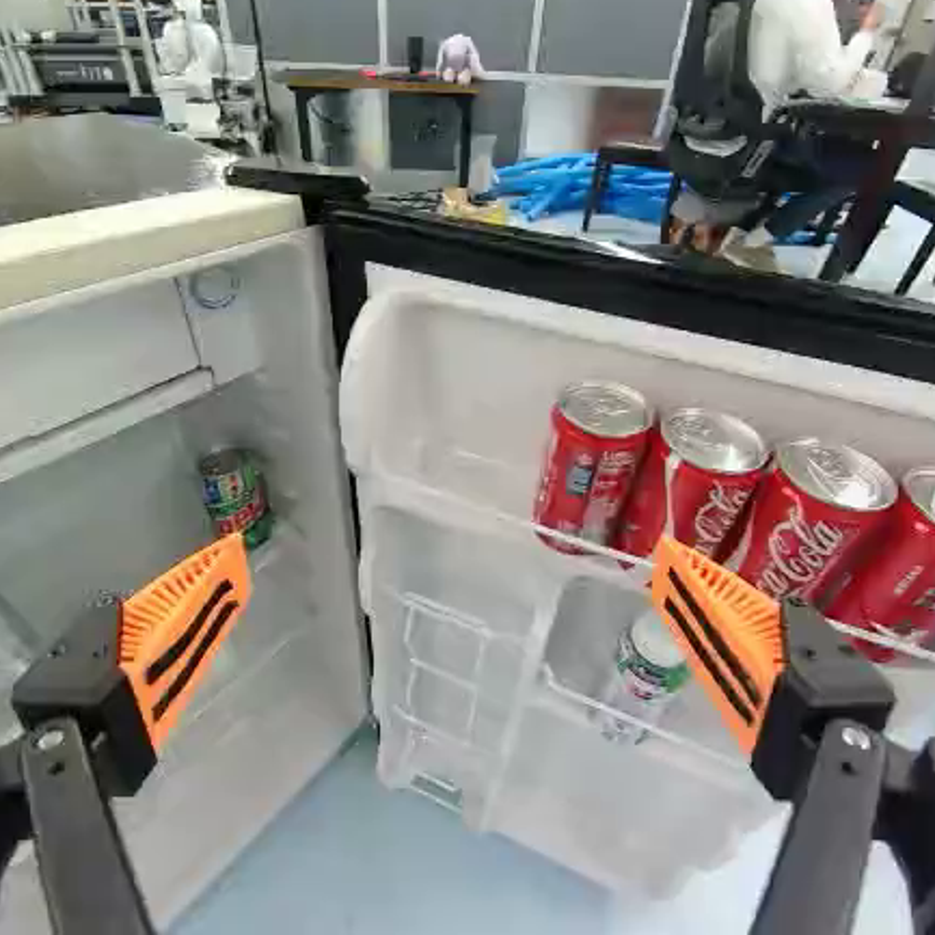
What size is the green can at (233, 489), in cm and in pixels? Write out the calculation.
Actual span ≈ 11.4 cm
Endpoints: (224, 450), (248, 547)
Span in the image = sqrt((248 - 224)^2 + (547 - 450)^2) = 100 px
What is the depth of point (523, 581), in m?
0.399
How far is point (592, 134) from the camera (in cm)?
336.4
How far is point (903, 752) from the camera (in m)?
0.105
